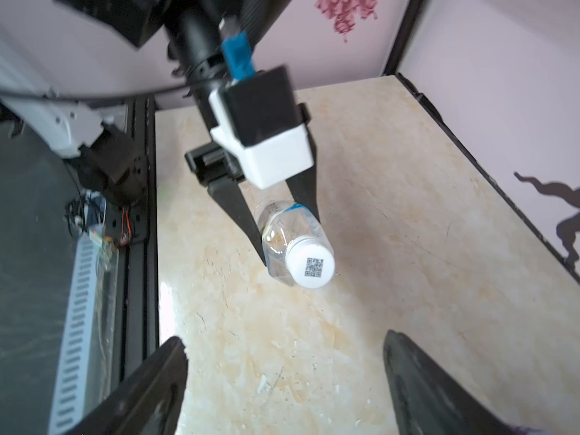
(1) Relative to the TCP, is the white cap located at (310, 261) off to the right?
Solution: yes
